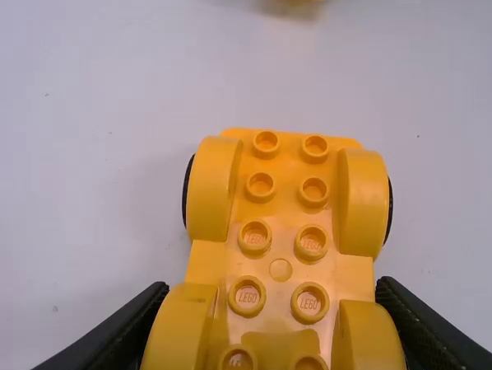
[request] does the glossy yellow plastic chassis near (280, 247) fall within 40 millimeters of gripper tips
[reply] Yes
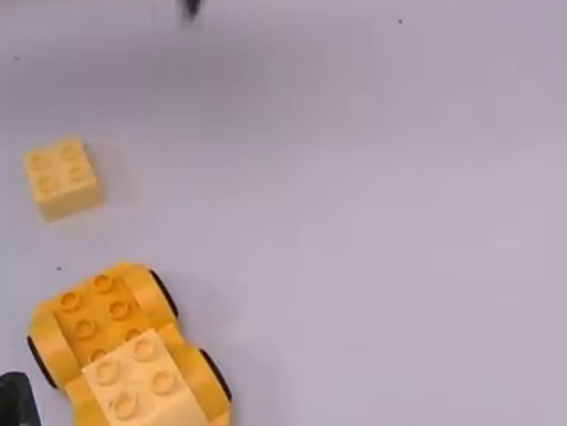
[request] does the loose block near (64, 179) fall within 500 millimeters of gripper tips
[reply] Yes
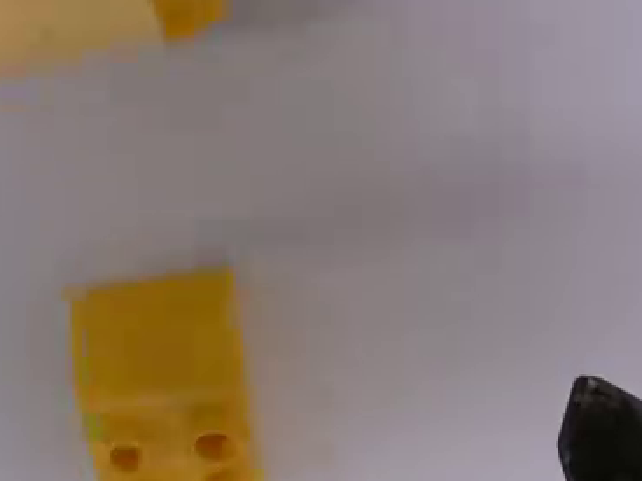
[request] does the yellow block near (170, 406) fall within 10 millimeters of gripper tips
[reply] No
